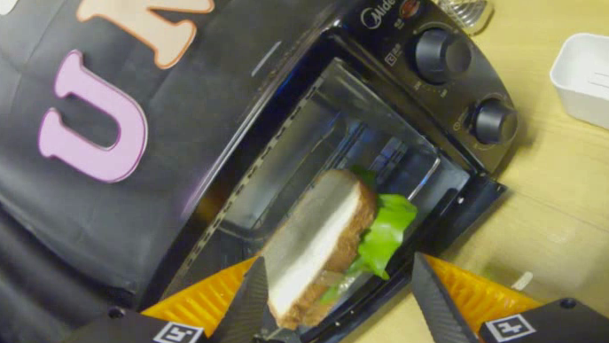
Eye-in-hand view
**Question:** Please report the distance between the lens and the open toaster oven near (387, 108).
**Answer:** It's 15.3 cm away.

**Question:** Give me the depth of the sandwich near (325, 245).
**Answer:** I'd say 16.5 cm.

**Question:** What's the depth of point (559, 268) in this frame?
**Answer:** Around 13.1 cm.

**Question:** Please compute the straight-line distance between the sandwich near (325, 245) and the open toaster oven near (387, 108).
**Answer:** That's roughly 9.7 cm.

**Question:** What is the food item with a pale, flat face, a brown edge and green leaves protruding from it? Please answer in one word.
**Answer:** Sandwich

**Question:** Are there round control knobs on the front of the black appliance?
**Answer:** Yes, there are.

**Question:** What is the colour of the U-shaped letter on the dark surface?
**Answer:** Light purple with a pink edge

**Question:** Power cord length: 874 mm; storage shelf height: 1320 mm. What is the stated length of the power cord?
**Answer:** The stated length of the power cord is 874 mm.

